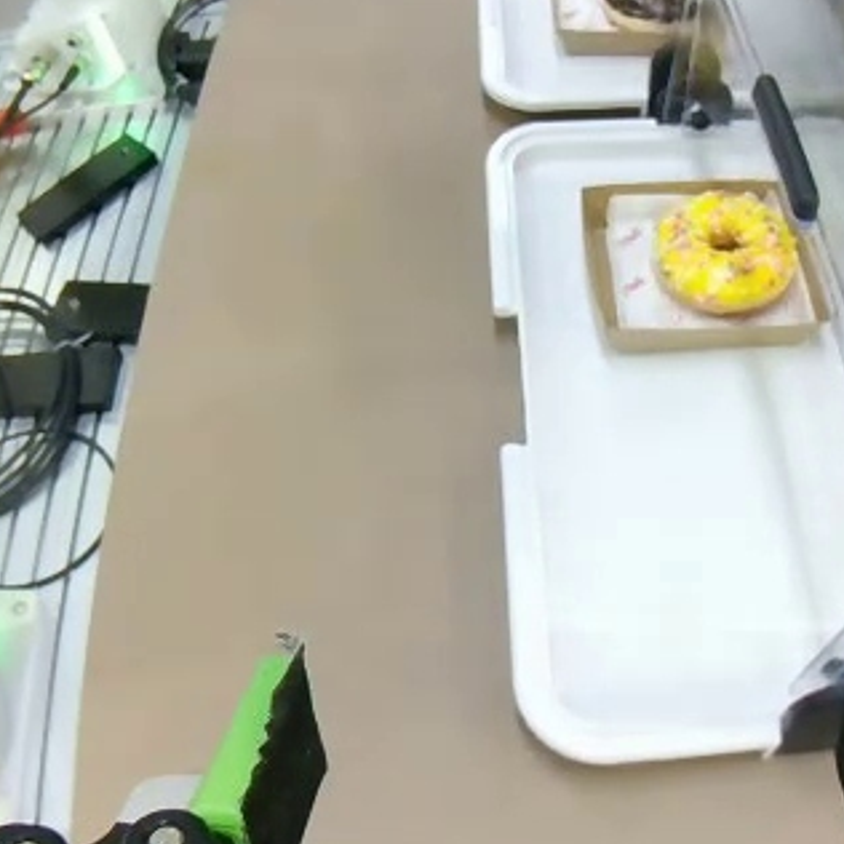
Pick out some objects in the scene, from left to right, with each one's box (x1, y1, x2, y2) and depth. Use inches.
brown cardboard box: [582, 179, 831, 353]; 25.5 in
yellow frosted donut: [657, 192, 799, 315]; 23.9 in

